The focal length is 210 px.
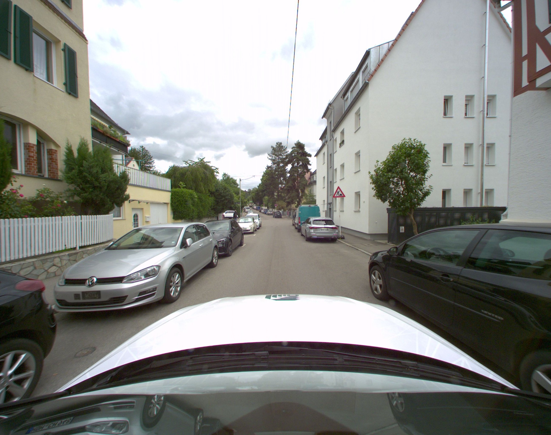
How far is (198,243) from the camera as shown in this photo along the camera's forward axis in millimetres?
5183

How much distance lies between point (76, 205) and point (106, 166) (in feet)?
6.83

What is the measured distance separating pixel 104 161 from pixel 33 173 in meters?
1.82

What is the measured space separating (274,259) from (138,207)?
30.4 ft

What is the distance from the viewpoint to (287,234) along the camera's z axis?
16.1 meters

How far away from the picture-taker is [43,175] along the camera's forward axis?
7005mm

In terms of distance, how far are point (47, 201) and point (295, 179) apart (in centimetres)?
4231

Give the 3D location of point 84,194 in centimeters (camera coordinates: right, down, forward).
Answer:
(-660, -73, 697)

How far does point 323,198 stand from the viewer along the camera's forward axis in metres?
24.8

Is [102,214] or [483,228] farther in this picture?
[102,214]

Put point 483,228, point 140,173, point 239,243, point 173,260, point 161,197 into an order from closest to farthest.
point 483,228 < point 173,260 < point 239,243 < point 140,173 < point 161,197

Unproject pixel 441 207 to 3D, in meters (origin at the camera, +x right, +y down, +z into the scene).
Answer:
(8.21, -0.44, 10.44)

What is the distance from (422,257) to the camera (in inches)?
111

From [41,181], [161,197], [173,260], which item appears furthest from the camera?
[161,197]

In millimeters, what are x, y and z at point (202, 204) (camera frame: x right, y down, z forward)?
(-6889, -1036, 18571)

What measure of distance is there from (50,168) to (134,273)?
722 centimetres

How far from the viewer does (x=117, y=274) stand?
3.20 m

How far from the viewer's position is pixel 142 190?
1218cm

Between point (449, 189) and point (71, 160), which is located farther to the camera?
point (449, 189)

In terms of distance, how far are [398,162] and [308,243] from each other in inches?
227

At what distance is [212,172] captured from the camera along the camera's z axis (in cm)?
2002

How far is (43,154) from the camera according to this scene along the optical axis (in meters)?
7.09

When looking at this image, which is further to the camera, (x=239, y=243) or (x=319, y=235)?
(x=319, y=235)
